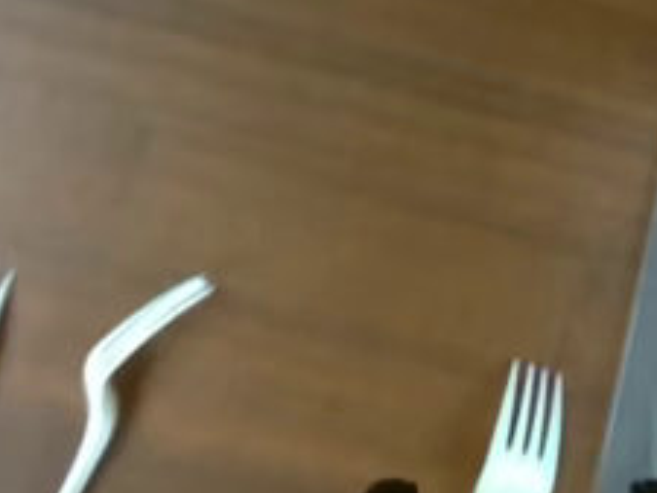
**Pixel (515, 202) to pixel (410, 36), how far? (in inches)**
Roughly 2.8in.

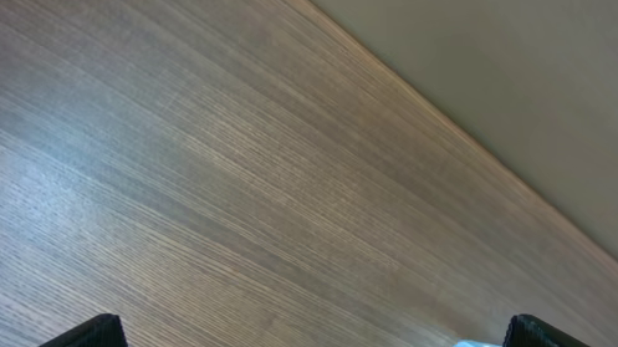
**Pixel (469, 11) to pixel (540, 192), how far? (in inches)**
Roughly 10.3in.

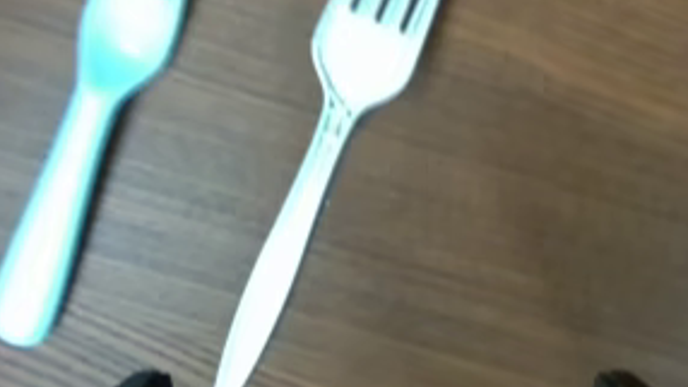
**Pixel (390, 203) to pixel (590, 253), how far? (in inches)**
Roughly 2.4in.

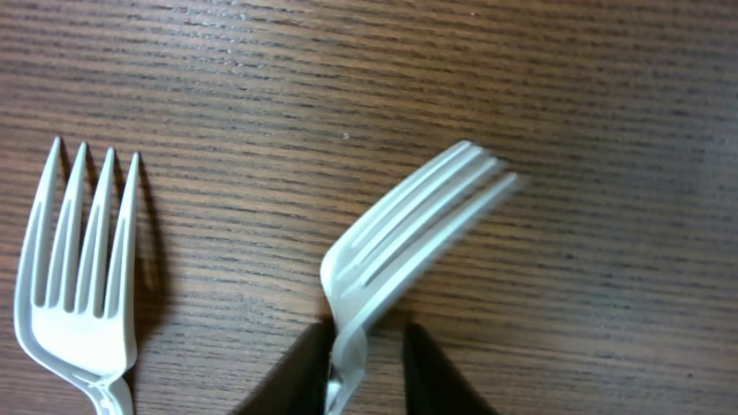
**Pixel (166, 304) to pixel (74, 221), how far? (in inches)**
Roughly 1.2in.

